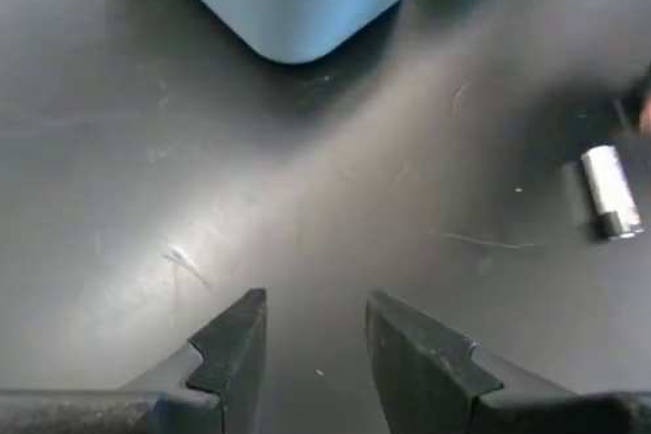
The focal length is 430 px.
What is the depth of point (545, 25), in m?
0.262
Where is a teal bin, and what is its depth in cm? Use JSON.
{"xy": [294, 25], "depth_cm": 20.1}
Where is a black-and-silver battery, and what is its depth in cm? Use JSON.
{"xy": [620, 222], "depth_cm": 22.0}
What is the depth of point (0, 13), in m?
0.238
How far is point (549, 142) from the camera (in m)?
0.240
